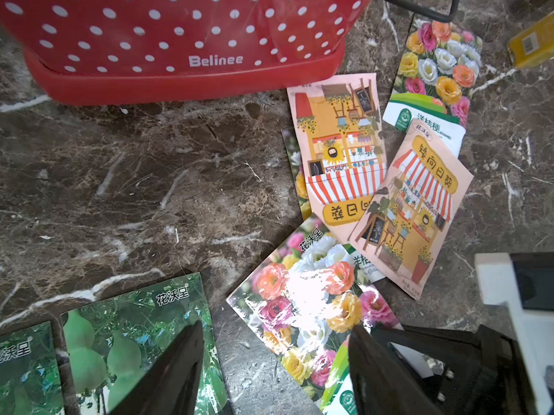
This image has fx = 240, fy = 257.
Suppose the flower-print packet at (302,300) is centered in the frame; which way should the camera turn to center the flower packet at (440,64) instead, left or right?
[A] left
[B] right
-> [B]
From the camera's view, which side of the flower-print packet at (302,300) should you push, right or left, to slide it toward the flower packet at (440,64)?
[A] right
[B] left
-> [B]
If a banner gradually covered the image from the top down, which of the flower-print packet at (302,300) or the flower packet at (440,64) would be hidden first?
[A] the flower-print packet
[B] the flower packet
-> [B]
